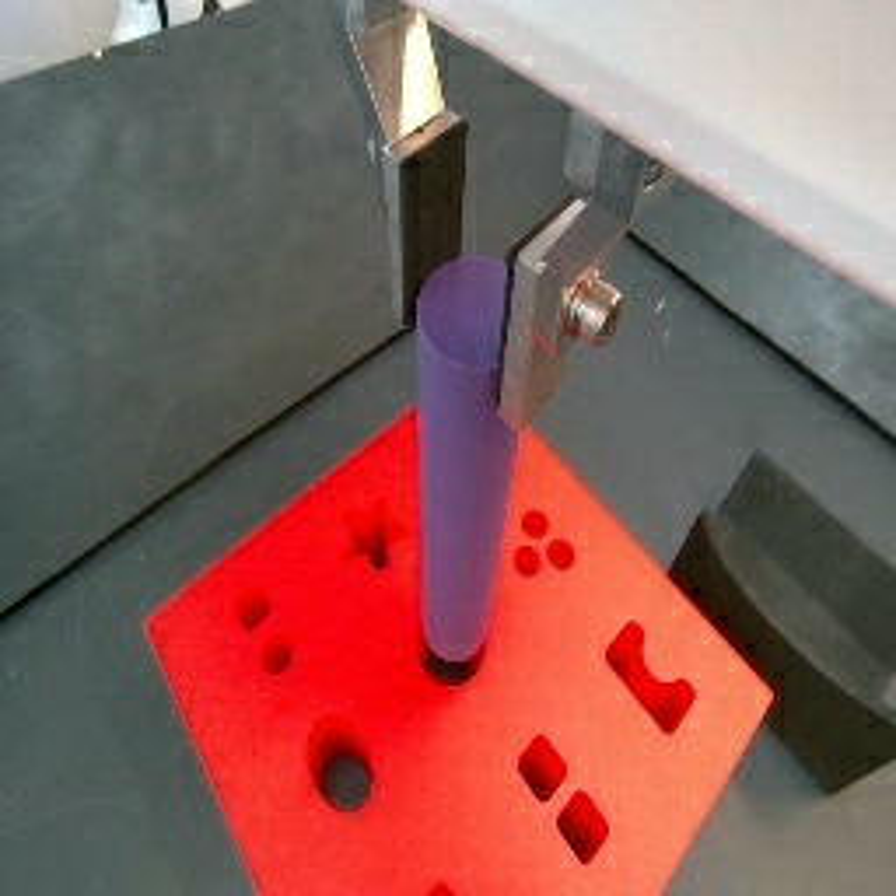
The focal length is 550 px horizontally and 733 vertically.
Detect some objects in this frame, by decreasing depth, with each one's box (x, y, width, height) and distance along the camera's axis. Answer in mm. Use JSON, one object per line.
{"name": "black curved block", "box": [672, 455, 224, 336], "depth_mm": 347}
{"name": "red board with holes", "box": [147, 413, 623, 483], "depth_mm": 263}

